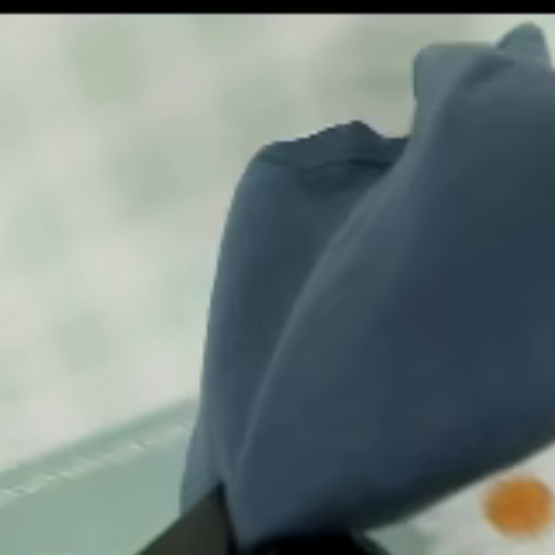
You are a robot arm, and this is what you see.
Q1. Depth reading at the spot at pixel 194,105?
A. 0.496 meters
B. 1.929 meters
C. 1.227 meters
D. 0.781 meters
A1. A

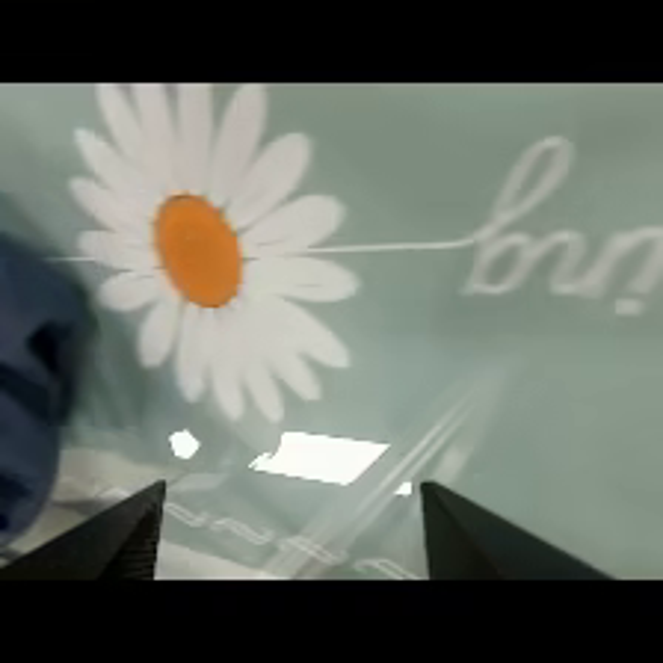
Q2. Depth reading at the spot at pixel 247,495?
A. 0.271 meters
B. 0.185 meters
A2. A

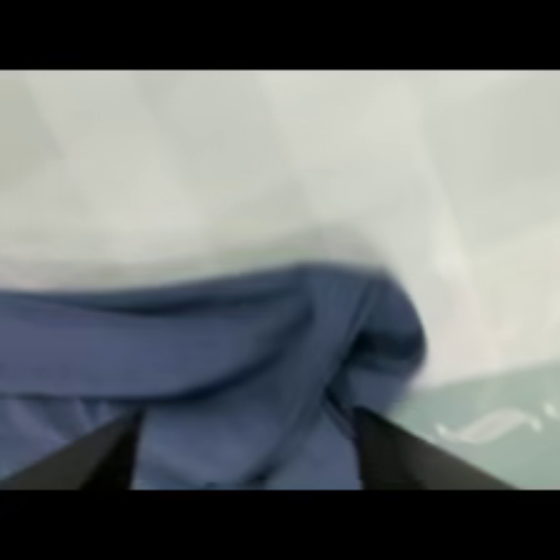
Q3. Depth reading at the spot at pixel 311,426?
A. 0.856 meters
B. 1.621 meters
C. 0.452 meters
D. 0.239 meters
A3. D

